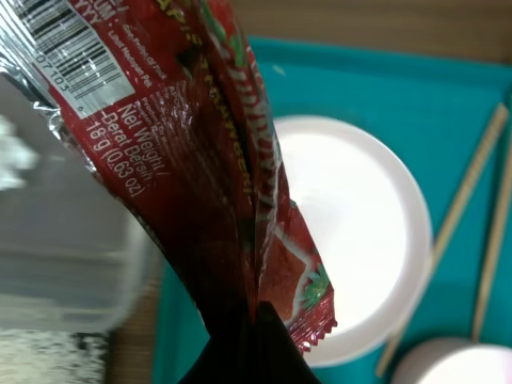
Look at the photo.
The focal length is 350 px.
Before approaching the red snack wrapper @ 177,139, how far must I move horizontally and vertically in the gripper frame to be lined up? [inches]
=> Left: 0.7in, up: 1.8in
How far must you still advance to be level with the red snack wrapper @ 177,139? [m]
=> 0.012m
